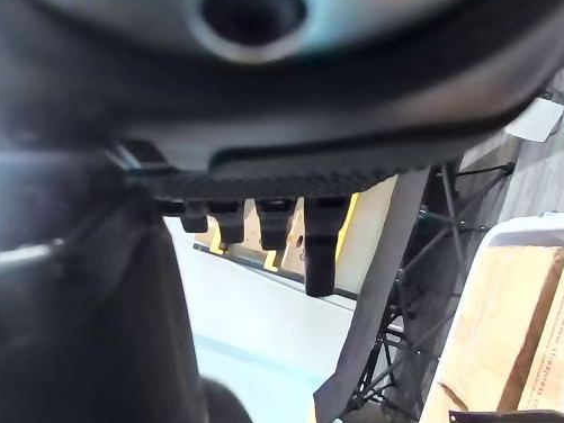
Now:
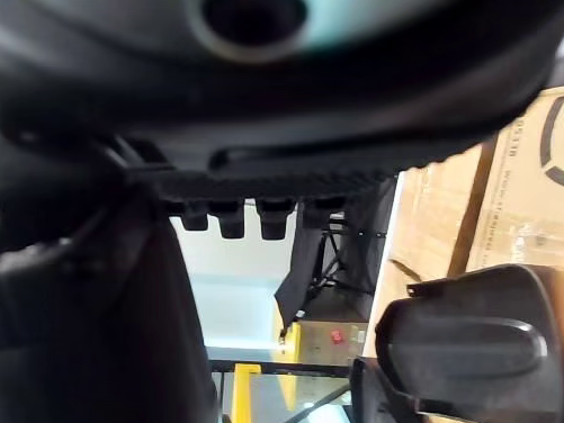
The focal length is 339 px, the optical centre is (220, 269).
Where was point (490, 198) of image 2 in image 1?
[545, 342]
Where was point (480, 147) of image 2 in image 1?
[539, 291]
